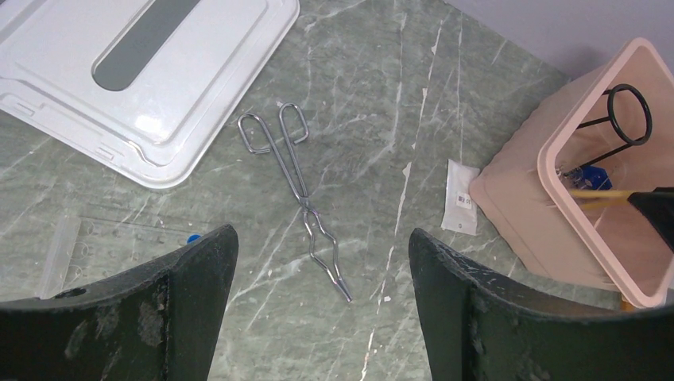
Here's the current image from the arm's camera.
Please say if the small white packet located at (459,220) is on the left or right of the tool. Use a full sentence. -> With respect to the fingers, the small white packet located at (459,220) is located on the right.
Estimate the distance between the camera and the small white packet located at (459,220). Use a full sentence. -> The estimated depth of the small white packet located at (459,220) from the camera is 46.4cm.
